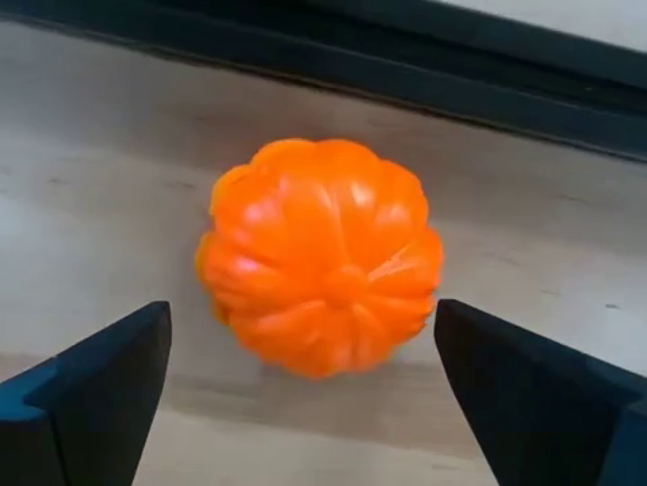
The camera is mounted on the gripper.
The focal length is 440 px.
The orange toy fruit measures 47mm across.
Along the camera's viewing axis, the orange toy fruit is 84mm out.
